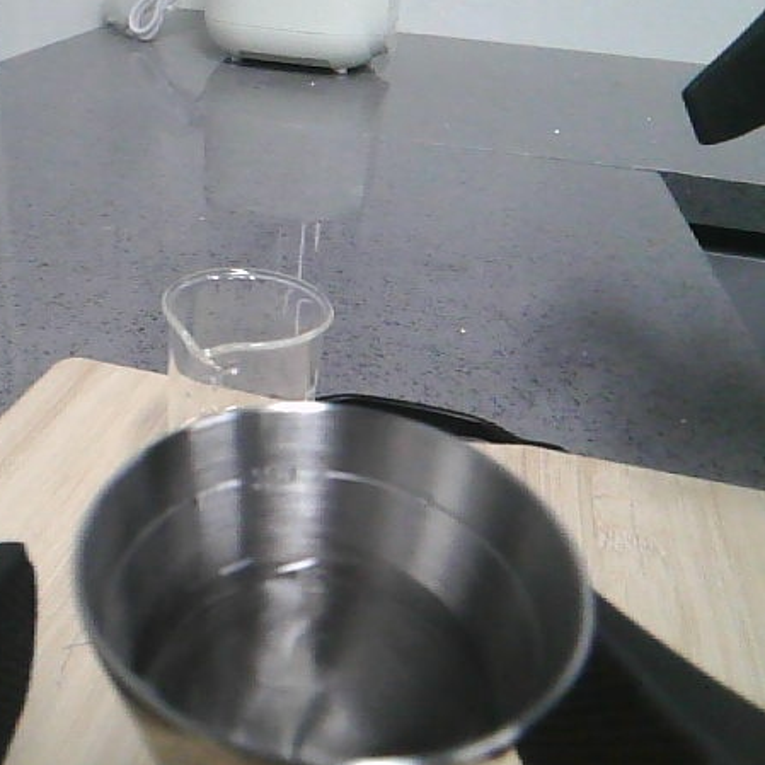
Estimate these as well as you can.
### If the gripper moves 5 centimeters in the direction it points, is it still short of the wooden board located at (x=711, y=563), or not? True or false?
true

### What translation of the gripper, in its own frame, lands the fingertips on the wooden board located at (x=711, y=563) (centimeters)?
right by 13.2 centimeters / down by 7.1 centimeters / forward by 11.7 centimeters

